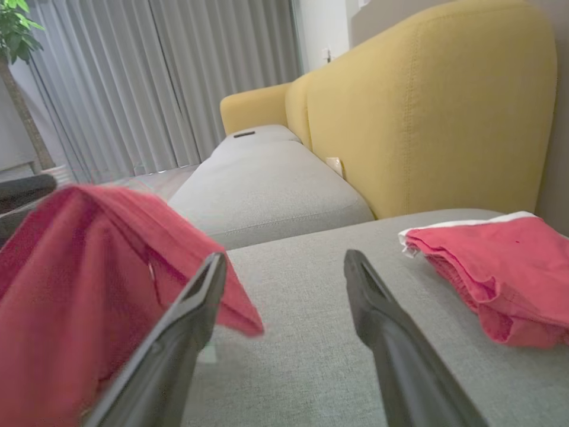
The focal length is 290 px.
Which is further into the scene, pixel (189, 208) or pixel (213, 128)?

pixel (213, 128)

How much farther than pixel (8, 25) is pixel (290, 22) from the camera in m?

0.89

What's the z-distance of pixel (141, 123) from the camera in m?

3.55

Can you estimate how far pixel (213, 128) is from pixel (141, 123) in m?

0.84

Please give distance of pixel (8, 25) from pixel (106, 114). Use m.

1.14

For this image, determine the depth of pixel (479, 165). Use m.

0.55

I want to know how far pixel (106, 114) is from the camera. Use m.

3.48

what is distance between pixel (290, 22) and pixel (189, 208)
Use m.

3.36

